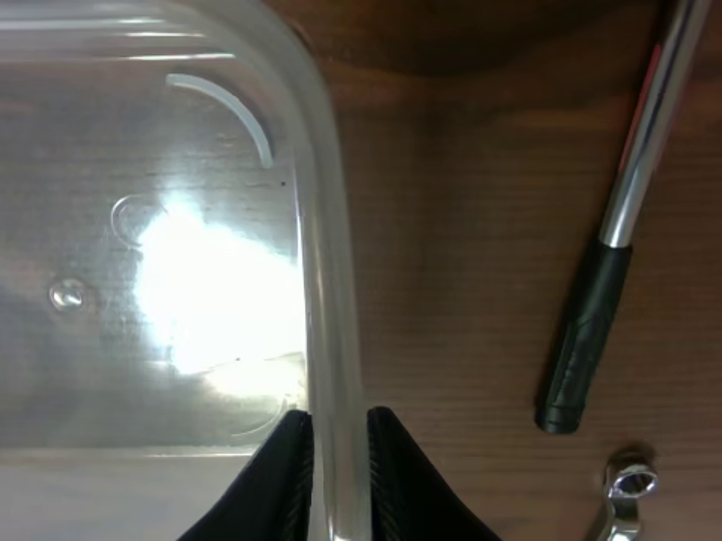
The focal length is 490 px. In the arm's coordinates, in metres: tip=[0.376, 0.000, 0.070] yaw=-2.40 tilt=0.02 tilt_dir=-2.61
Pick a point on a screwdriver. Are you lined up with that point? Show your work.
Screwdriver: pixel (594, 293)
Spot straight below the gripper: (327, 271)
Gap right in the picture: about 0.089 m
Gap up in the picture: about -0.005 m
Picture right, in the arm's axes = (cos(yaw), sin(yaw)) = (cos(-2.40), sin(-2.40)) = (-0.737, -0.675)
Picture up, in the arm's axes = (-sin(yaw), cos(yaw)) = (0.675, -0.737)
Move = gap right * picture right + gap up * picture up = 0.089 * (-0.737, -0.675) + (-0.005) * (0.675, -0.737) = (-0.069, -0.056) m
Goal = tip + move = (0.376, 0.000) + (-0.069, -0.056) = (0.307, -0.056) m
Distance to move = sqrt((-0.069)^2 + (-0.056)^2) = 0.089 m
Lined up (within 0.02 m)? 0.089 >= 0.02, so no
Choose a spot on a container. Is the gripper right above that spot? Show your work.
Container: pixel (106, 305)
Spot straight below the gripper: (327, 271)
Gap right in the picture: about -0.080 m
Gap up in the picture: about -0.015 m
Picture right, in the arm's axes = (cos(yaw), sin(yaw)) = (cos(-2.40), sin(-2.40)) = (-0.737, -0.675)
Picture up, in the arm's axes = (-sin(yaw), cos(yaw)) = (0.675, -0.737)
Move = gap right * picture right + gap up * picture up = -0.080 * (-0.737, -0.675) + (-0.015) * (0.675, -0.737) = (0.049, 0.065) m
Goal = tip + move = (0.376, 0.000) + (0.049, 0.065) = (0.425, 0.065) m
Distance to move = sqrt(0.049^2 + 0.065^2) = 0.081 m
Lined up (within 0.02 m)? 0.081 >= 0.02, so no
